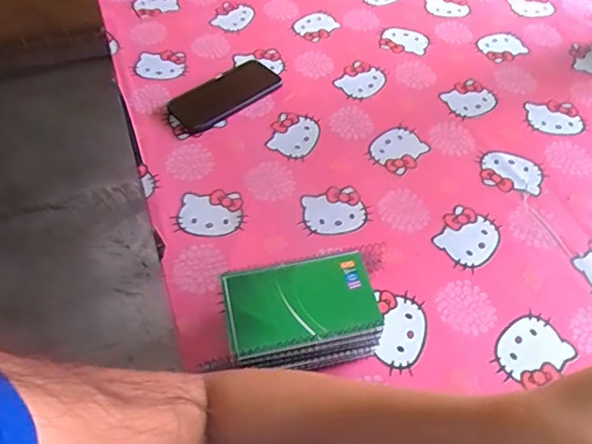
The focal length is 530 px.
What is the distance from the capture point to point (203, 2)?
3.195 ft

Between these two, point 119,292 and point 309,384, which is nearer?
point 309,384

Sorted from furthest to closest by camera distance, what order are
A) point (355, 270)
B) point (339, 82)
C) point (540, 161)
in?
point (339, 82)
point (540, 161)
point (355, 270)

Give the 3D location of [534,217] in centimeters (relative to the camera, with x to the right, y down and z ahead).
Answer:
(29.9, -0.6, 65.3)

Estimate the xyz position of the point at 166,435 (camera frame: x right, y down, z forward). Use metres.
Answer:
(-0.071, 0.117, 0.295)

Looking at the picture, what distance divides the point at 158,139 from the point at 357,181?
0.941ft

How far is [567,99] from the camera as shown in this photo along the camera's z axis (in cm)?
78.8

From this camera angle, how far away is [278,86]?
81.4cm

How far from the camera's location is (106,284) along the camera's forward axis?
1.61 m

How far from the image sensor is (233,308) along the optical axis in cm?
47.8

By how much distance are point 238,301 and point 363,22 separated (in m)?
0.62

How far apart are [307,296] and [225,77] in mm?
461

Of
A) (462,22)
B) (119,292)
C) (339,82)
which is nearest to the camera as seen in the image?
(339,82)

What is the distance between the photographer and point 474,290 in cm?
59.2

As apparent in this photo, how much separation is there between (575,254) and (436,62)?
0.39 m

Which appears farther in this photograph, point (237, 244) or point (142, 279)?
point (142, 279)

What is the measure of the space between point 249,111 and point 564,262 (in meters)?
0.47

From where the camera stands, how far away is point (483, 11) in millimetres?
936

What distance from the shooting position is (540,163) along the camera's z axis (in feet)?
2.33

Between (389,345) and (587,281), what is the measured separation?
0.25 meters

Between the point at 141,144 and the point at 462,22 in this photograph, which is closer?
the point at 141,144

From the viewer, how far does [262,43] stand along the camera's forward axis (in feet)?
2.94

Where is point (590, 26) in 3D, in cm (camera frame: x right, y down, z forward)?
(51.3, -34.0, 90.3)
